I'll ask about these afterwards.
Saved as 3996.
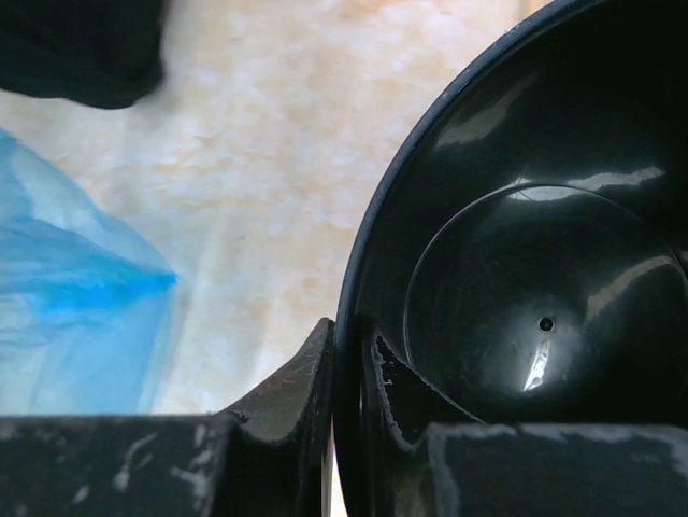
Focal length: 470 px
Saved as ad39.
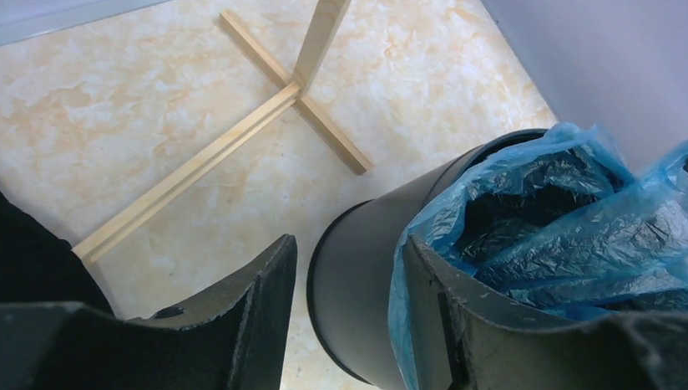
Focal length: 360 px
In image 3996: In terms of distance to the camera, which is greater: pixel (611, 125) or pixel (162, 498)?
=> Pixel (611, 125)
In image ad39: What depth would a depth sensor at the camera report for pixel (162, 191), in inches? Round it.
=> 15 inches
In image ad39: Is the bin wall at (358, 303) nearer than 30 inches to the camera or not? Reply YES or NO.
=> YES
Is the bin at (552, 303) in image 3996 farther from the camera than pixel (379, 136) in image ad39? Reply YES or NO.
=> NO
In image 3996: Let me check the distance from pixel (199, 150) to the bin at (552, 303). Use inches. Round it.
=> 13 inches
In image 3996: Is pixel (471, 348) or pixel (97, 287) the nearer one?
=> Pixel (471, 348)
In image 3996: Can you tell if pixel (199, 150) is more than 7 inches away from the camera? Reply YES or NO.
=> YES
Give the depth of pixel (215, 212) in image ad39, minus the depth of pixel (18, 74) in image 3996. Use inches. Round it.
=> 5 inches
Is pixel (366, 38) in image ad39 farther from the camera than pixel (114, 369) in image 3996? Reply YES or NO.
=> YES
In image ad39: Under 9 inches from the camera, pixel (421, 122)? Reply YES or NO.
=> NO
